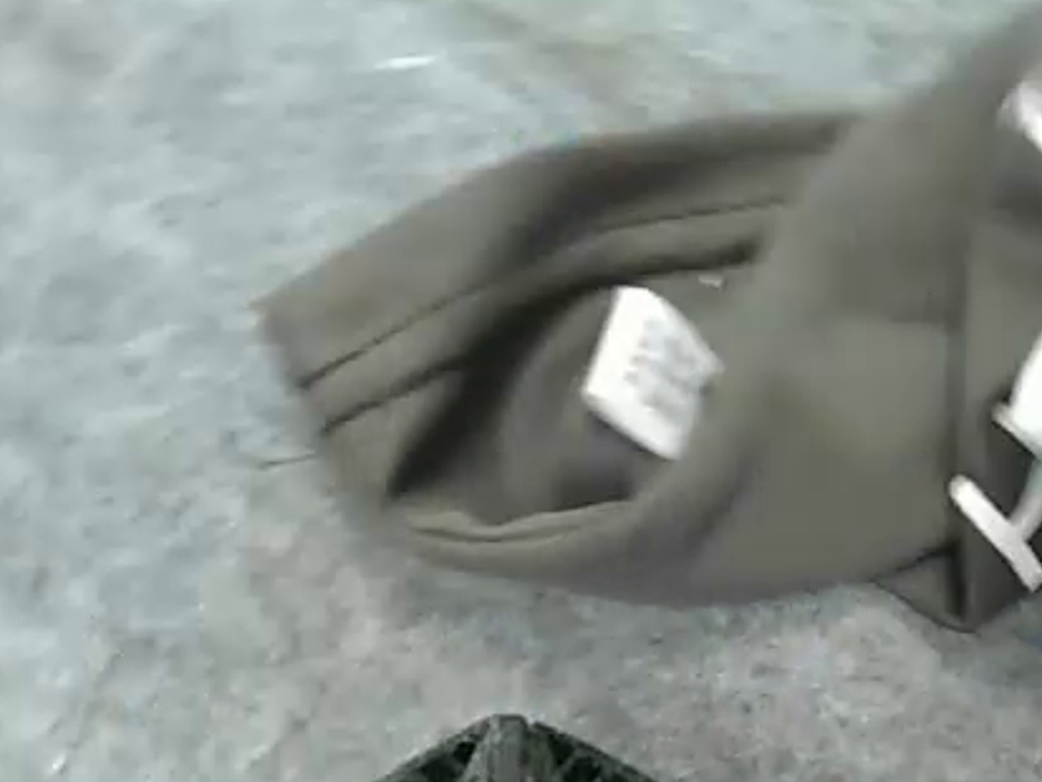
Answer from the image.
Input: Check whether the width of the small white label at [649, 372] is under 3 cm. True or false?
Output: True
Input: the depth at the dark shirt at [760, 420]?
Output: 13.1 cm
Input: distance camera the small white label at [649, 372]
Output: 12.5 cm
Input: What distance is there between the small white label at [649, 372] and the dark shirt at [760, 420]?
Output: 1.5 cm
